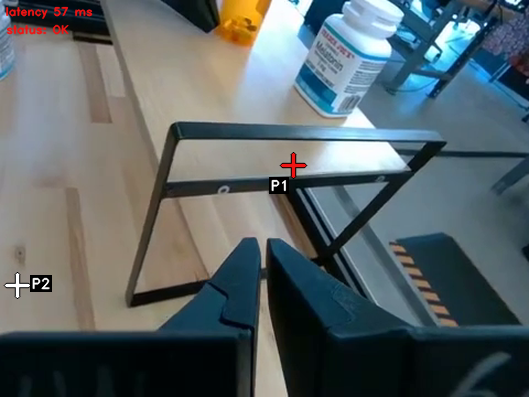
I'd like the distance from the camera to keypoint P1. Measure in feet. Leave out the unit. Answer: 0.7
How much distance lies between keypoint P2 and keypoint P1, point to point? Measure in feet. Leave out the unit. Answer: 0.7
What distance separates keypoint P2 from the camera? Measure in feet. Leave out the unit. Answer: 0.8
